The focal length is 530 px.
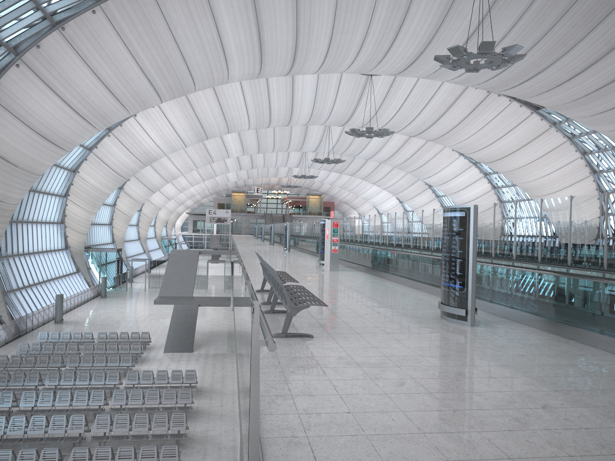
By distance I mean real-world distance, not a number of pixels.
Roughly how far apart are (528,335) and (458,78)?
3114 cm

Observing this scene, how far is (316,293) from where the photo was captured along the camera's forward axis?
39.2 ft

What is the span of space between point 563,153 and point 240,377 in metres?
51.5

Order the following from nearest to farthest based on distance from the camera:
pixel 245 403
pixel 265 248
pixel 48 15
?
pixel 245 403
pixel 48 15
pixel 265 248

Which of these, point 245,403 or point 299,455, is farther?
point 299,455

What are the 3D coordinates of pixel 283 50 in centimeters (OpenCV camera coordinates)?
(-133, -1008, 2975)

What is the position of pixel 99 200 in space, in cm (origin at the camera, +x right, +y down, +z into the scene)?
(-1860, -266, 4761)

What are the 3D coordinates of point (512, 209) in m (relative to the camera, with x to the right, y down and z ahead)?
(4.65, -0.48, 12.09)

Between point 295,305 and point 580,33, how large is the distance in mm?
28852

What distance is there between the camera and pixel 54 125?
27.9m

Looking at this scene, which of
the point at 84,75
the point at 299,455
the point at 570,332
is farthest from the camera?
the point at 84,75

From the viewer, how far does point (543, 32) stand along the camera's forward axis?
29103mm

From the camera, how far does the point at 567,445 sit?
364 cm

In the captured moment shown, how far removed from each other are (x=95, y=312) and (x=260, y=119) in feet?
71.4

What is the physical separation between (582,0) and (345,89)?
21.0m

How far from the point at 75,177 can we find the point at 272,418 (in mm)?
44438

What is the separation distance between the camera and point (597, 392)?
193 inches

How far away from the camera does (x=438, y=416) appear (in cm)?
413

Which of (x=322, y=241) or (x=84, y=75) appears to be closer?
(x=322, y=241)

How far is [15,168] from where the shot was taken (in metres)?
28.3

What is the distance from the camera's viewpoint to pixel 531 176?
52.6 meters

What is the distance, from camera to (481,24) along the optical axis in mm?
28769

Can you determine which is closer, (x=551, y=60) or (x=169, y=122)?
(x=551, y=60)
